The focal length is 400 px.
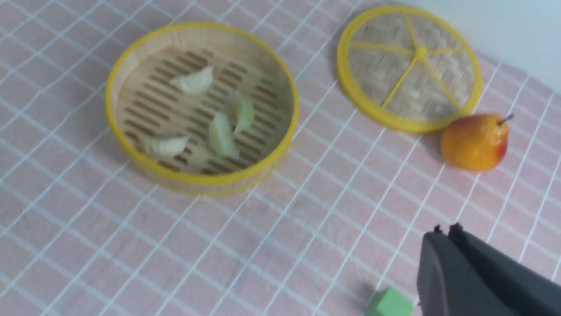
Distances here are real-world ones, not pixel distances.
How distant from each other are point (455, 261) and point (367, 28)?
1.828 feet

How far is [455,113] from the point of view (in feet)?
1.848

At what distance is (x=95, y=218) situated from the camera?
0.465m

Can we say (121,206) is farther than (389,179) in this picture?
No

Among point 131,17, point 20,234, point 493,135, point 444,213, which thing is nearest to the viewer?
point 20,234

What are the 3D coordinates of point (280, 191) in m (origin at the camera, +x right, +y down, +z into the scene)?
(-0.010, 0.033, 0.507)

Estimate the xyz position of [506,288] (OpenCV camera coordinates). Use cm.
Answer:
(4.5, 2.6, 8.3)

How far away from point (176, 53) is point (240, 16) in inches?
5.06

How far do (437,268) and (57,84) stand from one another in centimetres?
55.5

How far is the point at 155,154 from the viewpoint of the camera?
46.4 centimetres

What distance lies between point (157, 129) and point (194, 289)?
0.197 metres

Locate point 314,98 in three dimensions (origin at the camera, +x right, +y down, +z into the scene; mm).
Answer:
(36, -95, 563)

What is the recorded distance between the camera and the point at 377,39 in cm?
58.7

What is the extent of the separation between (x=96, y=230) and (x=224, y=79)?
0.241 m

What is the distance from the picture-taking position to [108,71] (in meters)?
0.533

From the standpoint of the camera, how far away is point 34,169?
47.5 centimetres

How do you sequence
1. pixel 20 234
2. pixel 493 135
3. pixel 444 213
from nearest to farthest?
pixel 20 234 → pixel 493 135 → pixel 444 213

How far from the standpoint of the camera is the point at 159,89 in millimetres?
508

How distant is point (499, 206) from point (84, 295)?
1.728 feet

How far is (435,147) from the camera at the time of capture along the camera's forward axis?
56.2cm

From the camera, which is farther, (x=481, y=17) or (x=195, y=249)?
(x=481, y=17)

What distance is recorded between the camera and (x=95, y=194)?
47.5 centimetres

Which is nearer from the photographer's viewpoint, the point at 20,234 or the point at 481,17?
the point at 20,234
